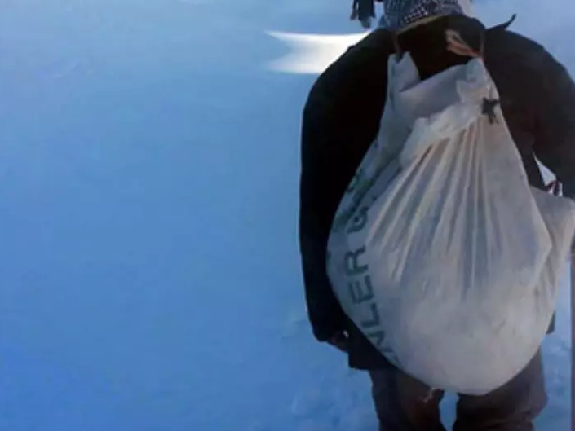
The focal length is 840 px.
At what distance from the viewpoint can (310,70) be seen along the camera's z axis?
372 inches

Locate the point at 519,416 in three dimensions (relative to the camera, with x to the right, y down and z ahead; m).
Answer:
(0.47, 0.41, 1.69)

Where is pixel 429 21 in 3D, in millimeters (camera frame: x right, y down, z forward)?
(249, -342, 1464)

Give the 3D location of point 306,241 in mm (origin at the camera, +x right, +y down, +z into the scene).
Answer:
(37, 51, 1661)

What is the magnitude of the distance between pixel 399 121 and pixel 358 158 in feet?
0.66

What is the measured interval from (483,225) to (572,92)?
35 cm

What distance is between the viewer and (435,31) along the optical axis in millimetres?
1459

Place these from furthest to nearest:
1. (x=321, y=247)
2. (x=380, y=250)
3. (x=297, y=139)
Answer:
(x=297, y=139) → (x=321, y=247) → (x=380, y=250)

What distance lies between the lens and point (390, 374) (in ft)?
5.74

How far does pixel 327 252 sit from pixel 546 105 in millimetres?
483

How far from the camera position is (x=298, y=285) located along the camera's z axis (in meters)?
4.17

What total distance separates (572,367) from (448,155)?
94 cm

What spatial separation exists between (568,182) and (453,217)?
382 millimetres

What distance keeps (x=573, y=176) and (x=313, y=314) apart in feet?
1.93

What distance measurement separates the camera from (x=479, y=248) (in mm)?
1368

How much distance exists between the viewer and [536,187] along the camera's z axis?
153cm

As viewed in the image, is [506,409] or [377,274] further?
[506,409]

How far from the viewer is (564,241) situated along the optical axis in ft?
4.68

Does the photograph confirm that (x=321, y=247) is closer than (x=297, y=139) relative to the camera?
Yes

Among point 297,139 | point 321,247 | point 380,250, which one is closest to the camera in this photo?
point 380,250

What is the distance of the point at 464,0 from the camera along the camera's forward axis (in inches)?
60.8

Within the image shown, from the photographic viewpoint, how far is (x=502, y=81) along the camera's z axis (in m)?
1.49

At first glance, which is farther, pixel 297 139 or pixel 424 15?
pixel 297 139
